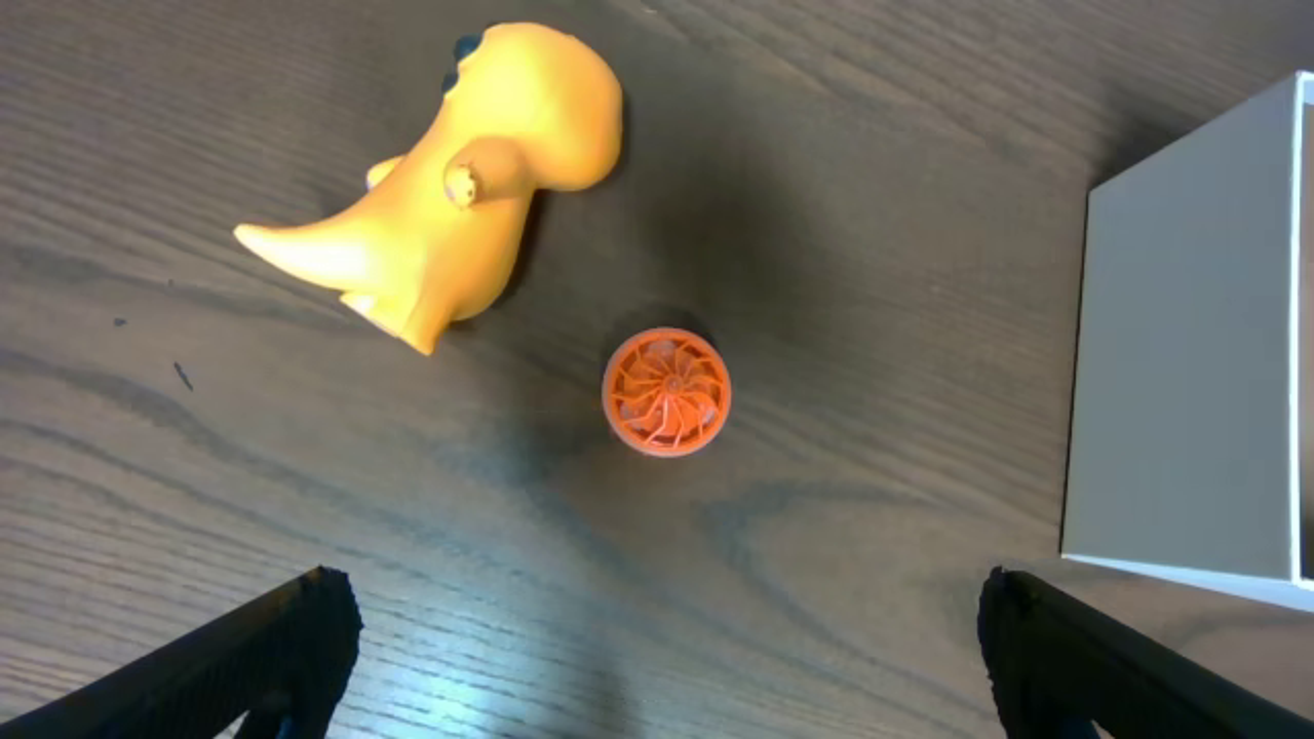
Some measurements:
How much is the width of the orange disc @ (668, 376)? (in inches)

around 2 in

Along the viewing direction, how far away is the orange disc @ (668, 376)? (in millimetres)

around 262 mm

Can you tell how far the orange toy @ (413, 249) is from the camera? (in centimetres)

around 22 cm

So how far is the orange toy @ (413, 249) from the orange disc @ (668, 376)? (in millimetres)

around 104 mm

